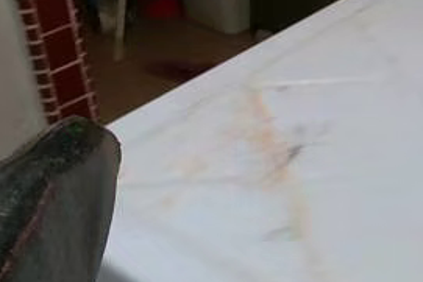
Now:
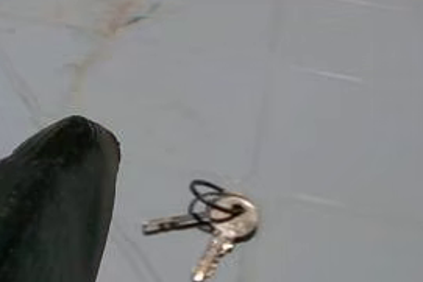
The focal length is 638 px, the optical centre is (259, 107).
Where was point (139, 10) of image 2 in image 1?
[286, 137]
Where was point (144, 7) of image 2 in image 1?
[289, 132]
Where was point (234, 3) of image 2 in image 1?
[376, 104]
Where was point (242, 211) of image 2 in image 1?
out of view
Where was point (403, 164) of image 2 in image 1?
out of view
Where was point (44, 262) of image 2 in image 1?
on the gripper
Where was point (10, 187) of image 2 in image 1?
on the gripper
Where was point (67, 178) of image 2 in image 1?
on the gripper
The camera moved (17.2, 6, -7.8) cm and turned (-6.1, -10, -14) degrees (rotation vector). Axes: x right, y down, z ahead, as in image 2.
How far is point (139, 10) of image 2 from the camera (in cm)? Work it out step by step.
Same point in image 1: (286, 137)
Lens distortion: small
With the camera's turn undone = (286, 137) rotated by (6.1, 10, 14) degrees = (399, 89)
Shift in x = 399 - 139 = 260 px
Pixels from centre = 399 - 259 = 140 px
Depth = (focal length · move right - pixels from centre · move ahead) / shift = (638 · 17.2 - 140 · (-7.8)) / 260 = (10973.6 - (-1092)) / 260 = 12065.6 / 260 = 46.4 cm
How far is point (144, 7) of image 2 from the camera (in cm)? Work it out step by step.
Same point in image 1: (289, 132)
Lens distortion: small
With the camera's turn undone = (289, 132) rotated by (6.1, 10, 14) degrees = (403, 85)
Shift in x = 403 - 144 = 259 px
Pixels from centre = 403 - 259 = 144 px
Depth = (focal length · move right - pixels from centre · move ahead) / shift = (638 · 17.2 - 144 · (-7.8)) / 259 = (10973.6 - (-1123.2)) / 259 = 12096.8 / 259 = 46.7 cm
